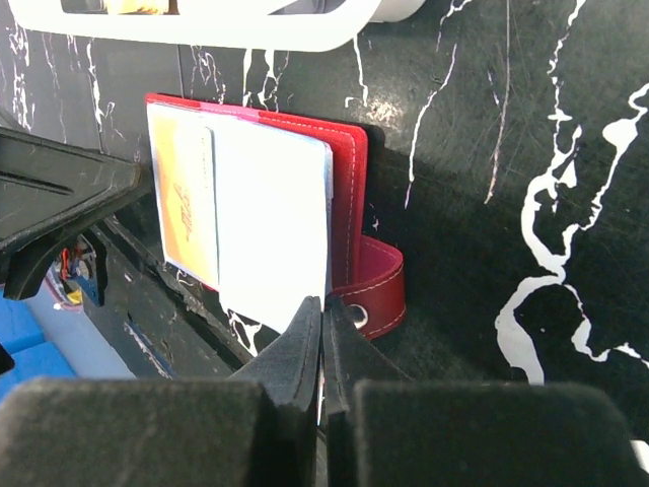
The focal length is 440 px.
The surface at column 585, row 128 or the surface at column 202, row 279: which one is farther away from the camera?
surface at column 202, row 279
How far from the camera would you say the surface at column 479, row 188 is? Use centimetres. A rough figure will do. Digits only.
14
Determine the additional camera distance of the surface at column 466, row 37 over the surface at column 382, row 443. Use centimetres. A rough figure will do. Digits only.
10
The surface at column 494, row 303 and the surface at column 391, row 238: which of them is farther from the lens?
surface at column 391, row 238
